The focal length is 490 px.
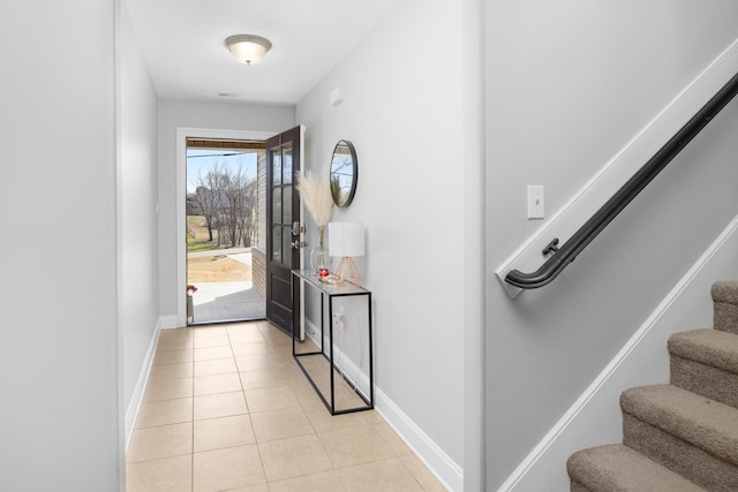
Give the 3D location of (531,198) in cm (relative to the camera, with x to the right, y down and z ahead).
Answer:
(56, -16, 171)

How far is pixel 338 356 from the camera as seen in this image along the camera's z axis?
391 centimetres

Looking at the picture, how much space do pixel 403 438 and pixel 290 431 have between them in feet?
2.07

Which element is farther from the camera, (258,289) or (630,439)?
(258,289)

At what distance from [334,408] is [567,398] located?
1.64 metres

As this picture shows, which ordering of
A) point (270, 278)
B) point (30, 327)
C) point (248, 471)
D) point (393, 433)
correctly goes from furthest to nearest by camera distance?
point (270, 278) > point (393, 433) > point (248, 471) > point (30, 327)

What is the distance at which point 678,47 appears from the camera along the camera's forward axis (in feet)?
6.28

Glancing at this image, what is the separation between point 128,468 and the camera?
2354 millimetres

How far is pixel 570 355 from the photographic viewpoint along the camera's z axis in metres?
1.79

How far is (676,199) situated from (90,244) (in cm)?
210

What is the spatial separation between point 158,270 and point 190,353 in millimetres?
1239

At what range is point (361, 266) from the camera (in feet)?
11.2

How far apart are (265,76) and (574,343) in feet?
11.8

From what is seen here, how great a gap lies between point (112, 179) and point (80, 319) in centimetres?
60

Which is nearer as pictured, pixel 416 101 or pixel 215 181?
pixel 416 101

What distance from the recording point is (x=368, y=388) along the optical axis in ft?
10.7

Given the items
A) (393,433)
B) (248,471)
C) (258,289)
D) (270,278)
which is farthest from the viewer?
(258,289)

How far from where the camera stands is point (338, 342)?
3.93m

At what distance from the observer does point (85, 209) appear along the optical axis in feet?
4.75

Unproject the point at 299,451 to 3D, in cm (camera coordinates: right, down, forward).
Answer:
(-36, 105, 253)

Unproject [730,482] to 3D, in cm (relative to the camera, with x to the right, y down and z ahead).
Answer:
(104, 68, 141)

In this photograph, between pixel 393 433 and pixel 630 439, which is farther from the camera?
pixel 393 433

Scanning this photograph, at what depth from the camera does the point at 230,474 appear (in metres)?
2.30
